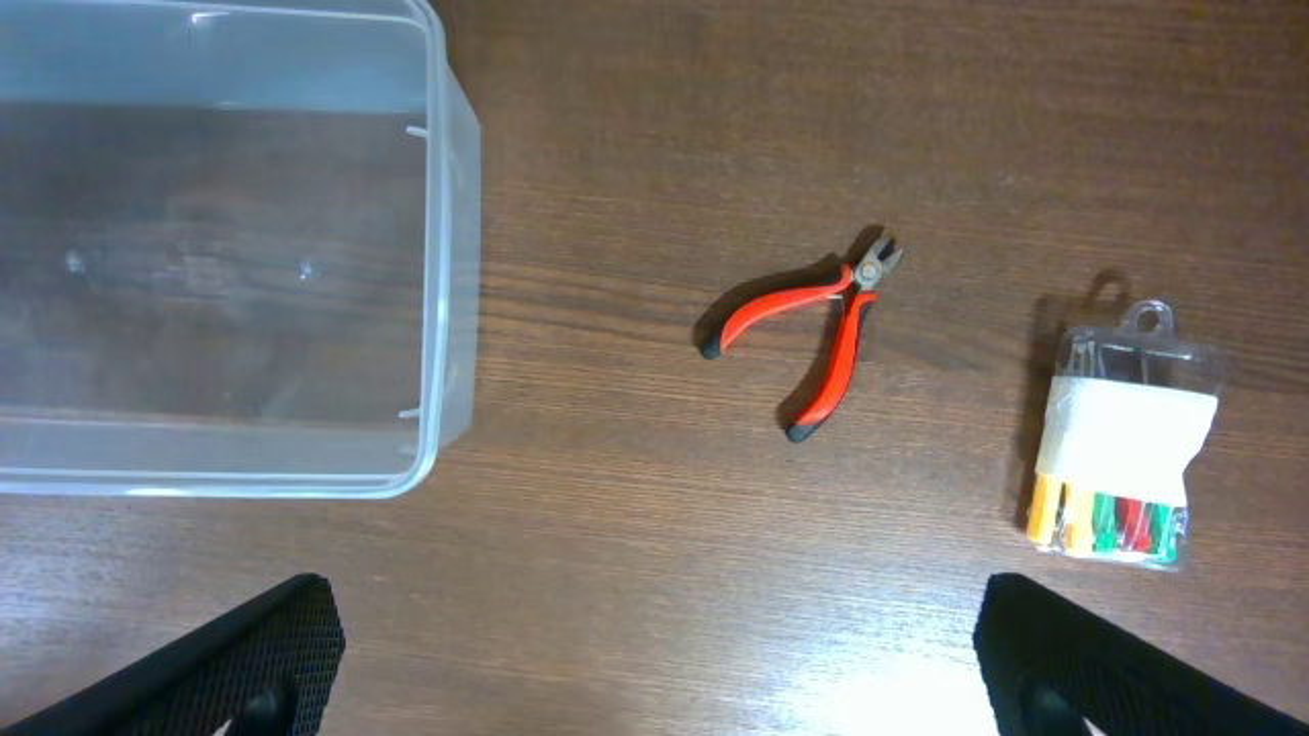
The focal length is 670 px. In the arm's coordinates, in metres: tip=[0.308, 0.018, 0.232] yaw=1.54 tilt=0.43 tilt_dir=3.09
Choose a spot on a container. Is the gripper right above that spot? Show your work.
Container: pixel (242, 135)
Where the gripper would land: (647, 435)
Offset right in the image: about -0.209 m
Offset up in the image: about 0.153 m
Image right, in the arm's axes = (cos(yaw), sin(yaw)) = (cos(1.54), sin(1.54)) = (0.031, 1.000)
Image up, in the arm's axes = (-sin(yaw), cos(yaw)) = (-1.000, 0.031)
Move = offset right * image right + offset up * image up = -0.209 * (0.031, 1.000) + 0.153 * (-1.000, 0.031) = (-0.159, -0.204) m
Target = tip + move = (0.308, 0.018) + (-0.159, -0.204) = (0.149, -0.186) m
Length of the move = sqrt((-0.159)^2 + (-0.204)^2) = 0.259 m
Lined up (within 0.02 m)? 0.259 >= 0.02, so no
